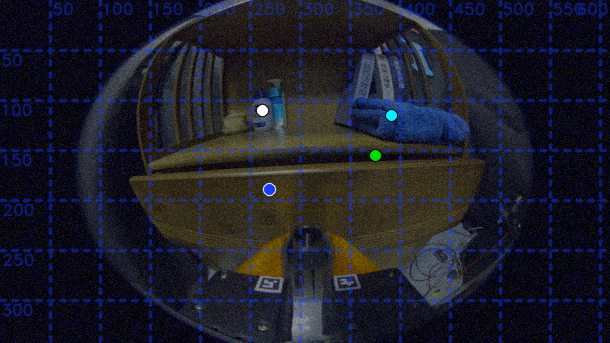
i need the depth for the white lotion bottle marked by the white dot 369mm.
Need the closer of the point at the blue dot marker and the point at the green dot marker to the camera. The point at the blue dot marker.
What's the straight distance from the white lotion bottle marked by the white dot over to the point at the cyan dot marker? 333mm.
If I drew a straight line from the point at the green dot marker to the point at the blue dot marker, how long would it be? 125mm.
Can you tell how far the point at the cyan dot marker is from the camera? 152mm.
